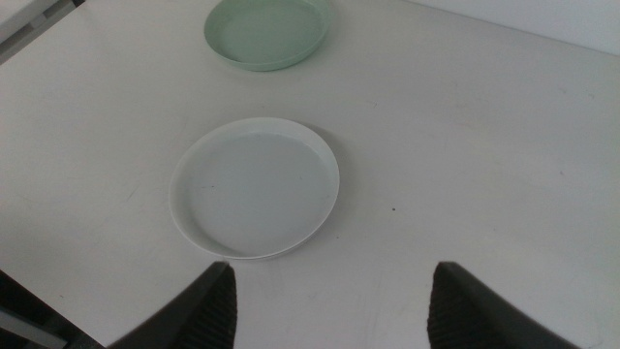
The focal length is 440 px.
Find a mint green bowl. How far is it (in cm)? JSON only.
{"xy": [263, 33], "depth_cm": 64.4}
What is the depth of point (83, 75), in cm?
64.2
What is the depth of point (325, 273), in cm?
42.8
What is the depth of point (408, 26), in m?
0.623
